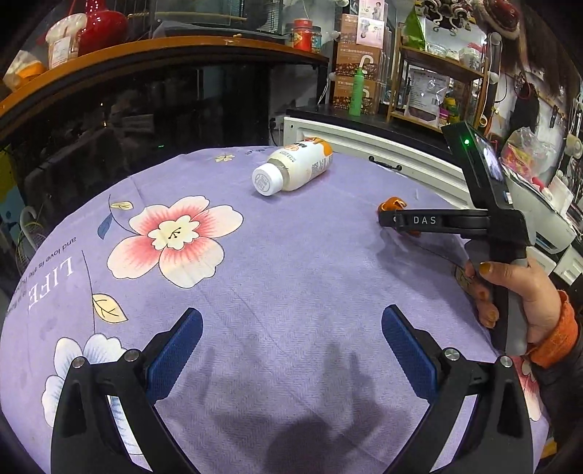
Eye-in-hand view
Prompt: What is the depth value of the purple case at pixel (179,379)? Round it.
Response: No purple case in view, so I can't say.

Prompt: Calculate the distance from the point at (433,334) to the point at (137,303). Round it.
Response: Approximately 0.26 meters.

